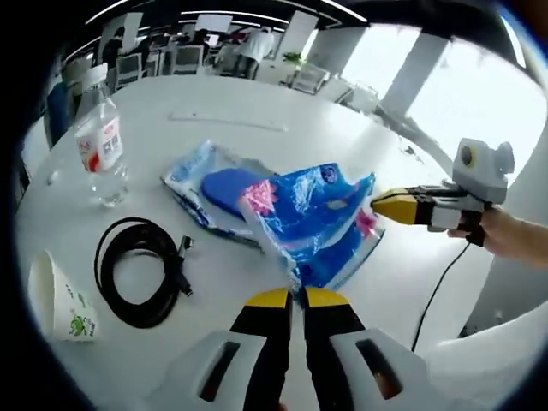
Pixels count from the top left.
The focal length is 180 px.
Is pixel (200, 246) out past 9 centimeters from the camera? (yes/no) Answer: yes
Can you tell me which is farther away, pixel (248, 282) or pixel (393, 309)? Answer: pixel (393, 309)
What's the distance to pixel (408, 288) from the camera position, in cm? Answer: 23.0 centimeters
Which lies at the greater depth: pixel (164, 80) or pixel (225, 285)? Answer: pixel (164, 80)
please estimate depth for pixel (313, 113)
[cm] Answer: 61.3 centimeters
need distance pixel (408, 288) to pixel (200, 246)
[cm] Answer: 30.5 centimeters
